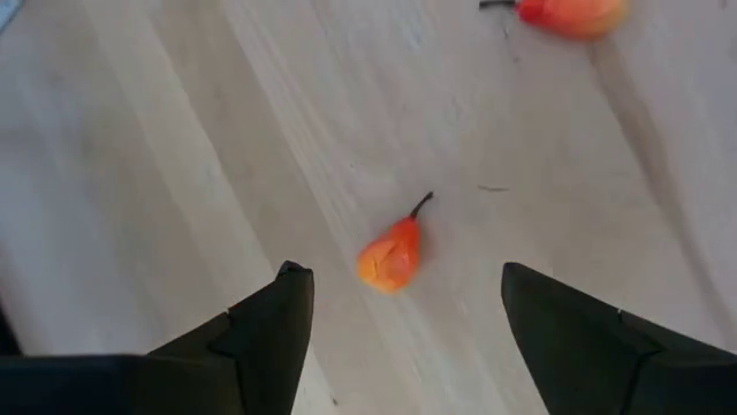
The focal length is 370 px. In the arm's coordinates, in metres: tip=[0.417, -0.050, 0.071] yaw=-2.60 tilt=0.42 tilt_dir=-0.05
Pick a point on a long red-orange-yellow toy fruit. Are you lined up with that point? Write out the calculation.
Long red-orange-yellow toy fruit: pixel (389, 255)
Where the gripper would land: (447, 234)
Gap right in the picture ≈ -0.022 m
Gap up in the picture ≈ -0.008 m
Picture right, in the arm's axes = (cos(yaw), sin(yaw)) = (cos(-2.60), sin(-2.60)) = (-0.857, -0.516)
Picture up, in the arm's axes = (-sin(yaw), cos(yaw)) = (0.516, -0.857)
Move = gap right × picture right + gap up × picture up = -0.022 × (-0.857, -0.516) + (-0.008) × (0.516, -0.857) = (0.015, 0.018) m
Goal = tip + move = (0.417, -0.050) + (0.015, 0.018) = (0.432, -0.032) m
Length of the move = √(0.015² + 0.018²) = 0.023 m
Lined up (within 0.02 m)? 0.023 ≥ 0.02, so no
